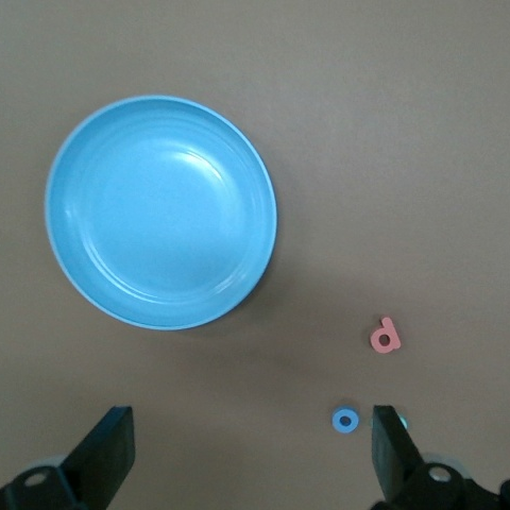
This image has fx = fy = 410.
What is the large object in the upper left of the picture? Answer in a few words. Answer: A round blue plate
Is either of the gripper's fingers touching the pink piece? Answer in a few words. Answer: No, neither is touching it
In the wrist camera image, what side-to-side and up-down translation aligns the tool tip with the blue plate located at [160, 211] in millimeters? Answer: 96 left, 87 up
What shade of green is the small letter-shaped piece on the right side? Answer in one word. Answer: Pink
